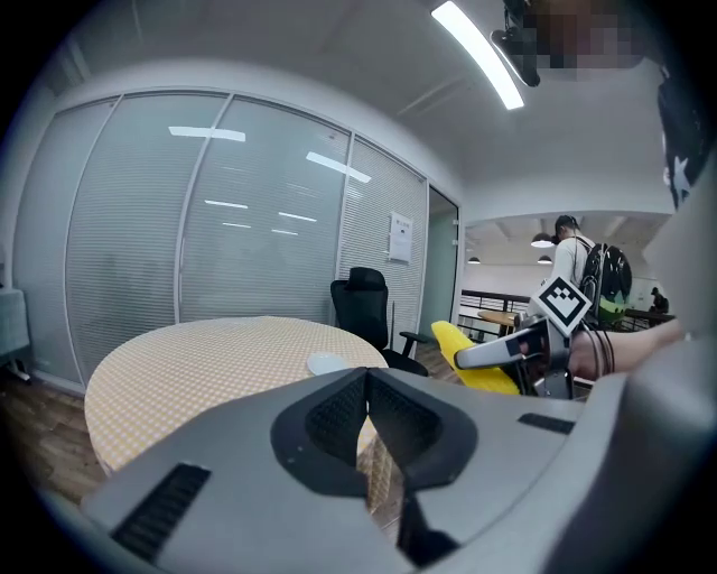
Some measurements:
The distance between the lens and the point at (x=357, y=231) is 1.37m.
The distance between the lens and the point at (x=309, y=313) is 1.22m.
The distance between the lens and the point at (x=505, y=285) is 2.34m.
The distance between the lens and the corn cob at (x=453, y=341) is 0.21m.
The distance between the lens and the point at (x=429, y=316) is 2.55m.
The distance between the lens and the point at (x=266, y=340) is 0.63m.
